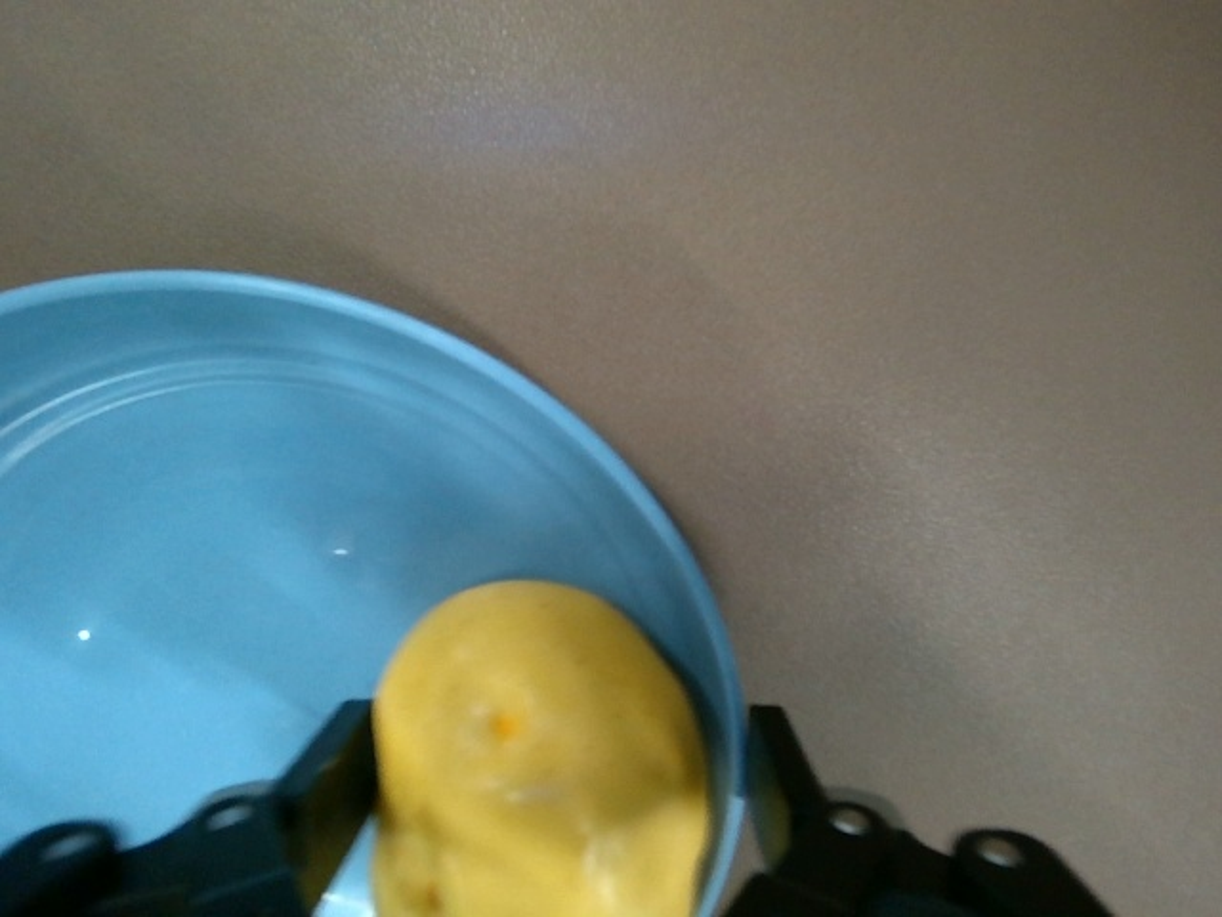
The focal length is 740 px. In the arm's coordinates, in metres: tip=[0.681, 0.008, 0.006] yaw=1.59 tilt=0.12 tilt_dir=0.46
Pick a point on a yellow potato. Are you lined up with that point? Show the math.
Yellow potato: pixel (545, 774)
Going straight down, the gripper lands at: (567, 730)
Error right in the image ~ -0.003 m
Error up in the image ~ 0.019 m (as if seen from straight overhead; perspective puts the point's pixel below the landing spot)
Image right, in the arm's axes = (cos(yaw), sin(yaw)) = (cos(1.59), sin(1.59)) = (-0.019, 1.000)
Image up, in the arm's axes = (-sin(yaw), cos(yaw)) = (-1.000, -0.019)
Move = error right * image right + error up * image up = -0.003 * (-0.019, 1.000) + 0.019 * (-1.000, -0.019) = (-0.019, -0.003) m
Target = tip + move = (0.681, 0.008) + (-0.019, -0.003) = (0.662, 0.005) m
Length of the move = sqrt((-0.019)**2 + (-0.003)**2) = 0.019 m
Lined up (within 0.02 m)? 0.019 < 0.02, so yes
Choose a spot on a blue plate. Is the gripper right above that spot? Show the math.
Blue plate: pixel (256, 469)
Going straight down, the gripper lands at: (567, 730)
Error right in the image ~ -0.062 m
Error up in the image ~ 0.060 m
Image right, in the arm's axes = (cos(yaw), sin(yaw)) = (cos(1.59), sin(1.59)) = (-0.019, 1.000)
Image up, in the arm's axes = (-sin(yaw), cos(yaw)) = (-1.000, -0.019)
Move = error right * image right + error up * image up = -0.062 * (-0.019, 1.000) + 0.060 * (-1.000, -0.019) = (-0.059, -0.063) m
Target = tip + move = (0.681, 0.008) + (-0.059, -0.063) = (0.622, -0.055) m
Length of the move = sqrt((-0.059)**2 + (-0.063)**2) = 0.086 m
Lined up (within 0.02 m)? 0.086 >= 0.02, so no
